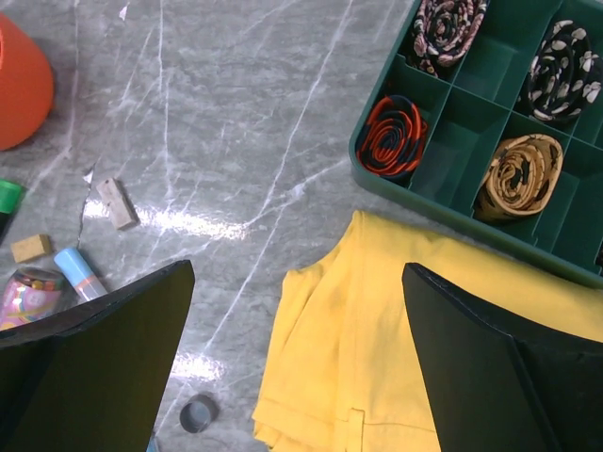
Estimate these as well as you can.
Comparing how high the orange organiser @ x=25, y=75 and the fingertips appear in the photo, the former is higher.
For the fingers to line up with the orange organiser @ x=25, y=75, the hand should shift 271 mm to the left.
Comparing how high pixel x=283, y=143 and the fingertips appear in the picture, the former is higher.
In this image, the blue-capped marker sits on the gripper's left.
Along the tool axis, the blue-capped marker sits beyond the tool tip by 130 mm.
